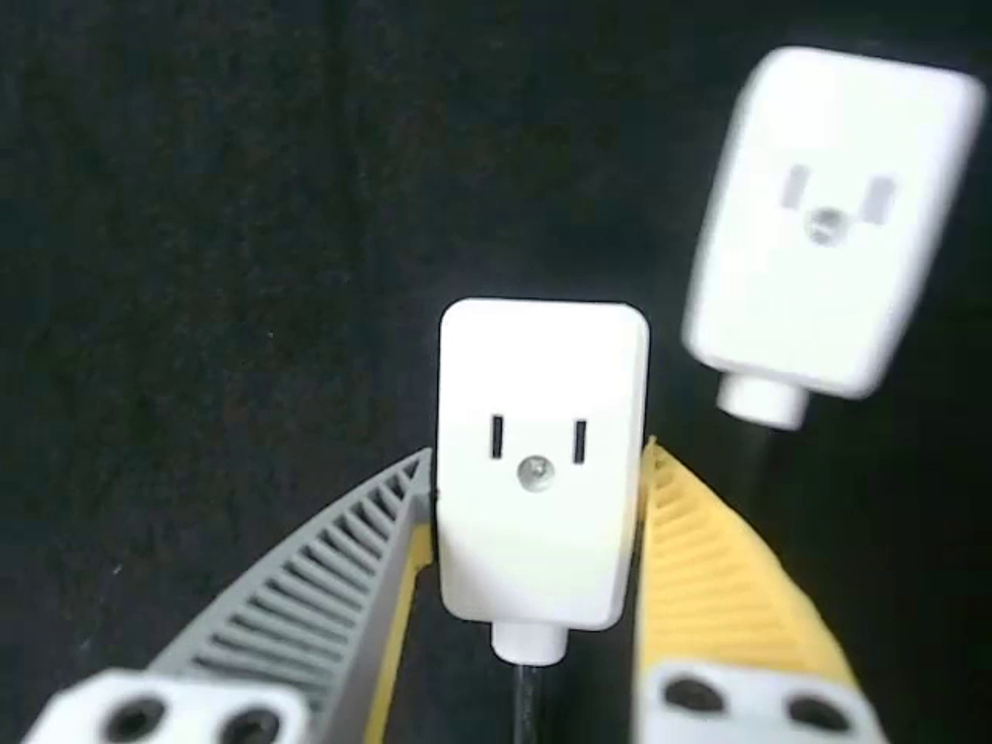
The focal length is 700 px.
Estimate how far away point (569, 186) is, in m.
0.13
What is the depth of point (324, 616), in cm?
8.9
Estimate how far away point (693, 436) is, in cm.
13.2
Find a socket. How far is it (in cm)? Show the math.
Location: (540, 451)
Edges: (535, 666), (545, 301)
Apparent span = √((545 − 535)² + (666 − 301)²) = 365 px
Physical span ≈ 5.5 cm
Distance = focal length × physical span ÷ apparent span = 700 × 5.5 ÷ 365 = 10.5 cm
